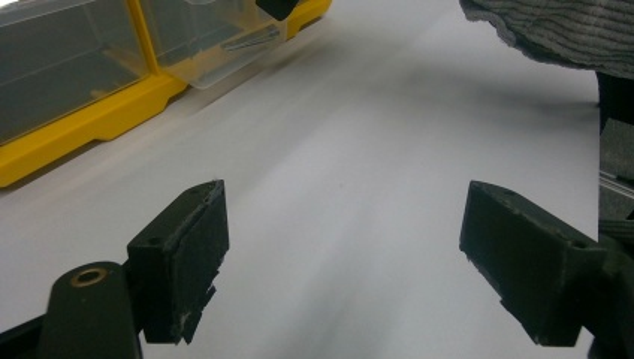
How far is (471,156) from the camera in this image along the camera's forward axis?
10.60 inches

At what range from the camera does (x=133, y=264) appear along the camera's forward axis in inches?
2.53

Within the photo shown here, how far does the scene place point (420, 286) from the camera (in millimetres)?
190

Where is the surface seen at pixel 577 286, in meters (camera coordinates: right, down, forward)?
(0.054, 0.022, 0.066)

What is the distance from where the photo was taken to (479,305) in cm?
18.6

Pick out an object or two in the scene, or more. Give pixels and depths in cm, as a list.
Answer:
- drawer [225,45]: 25.2 cm

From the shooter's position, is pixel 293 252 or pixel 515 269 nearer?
pixel 515 269

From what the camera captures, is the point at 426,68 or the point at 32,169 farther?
the point at 426,68

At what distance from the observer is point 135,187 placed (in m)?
0.22

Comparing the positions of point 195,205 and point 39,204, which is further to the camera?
point 39,204

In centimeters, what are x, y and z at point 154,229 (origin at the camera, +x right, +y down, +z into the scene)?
(-3.4, 1.1, 6.9)

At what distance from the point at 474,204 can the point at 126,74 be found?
0.26 m

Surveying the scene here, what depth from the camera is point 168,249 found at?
0.06 m

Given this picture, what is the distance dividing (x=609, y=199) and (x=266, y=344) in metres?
1.69

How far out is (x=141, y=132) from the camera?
0.838 ft

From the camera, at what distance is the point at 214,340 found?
6.39 inches

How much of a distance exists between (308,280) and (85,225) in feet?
0.47

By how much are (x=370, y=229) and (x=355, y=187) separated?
0.04 meters
